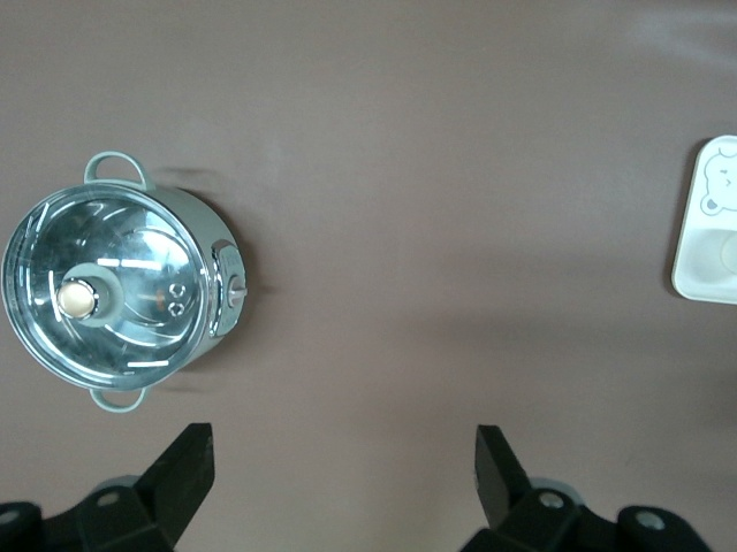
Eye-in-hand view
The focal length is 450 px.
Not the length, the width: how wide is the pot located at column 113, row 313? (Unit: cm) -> Around 26.5 cm
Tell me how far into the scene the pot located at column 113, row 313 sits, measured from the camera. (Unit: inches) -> Around 18.7 in
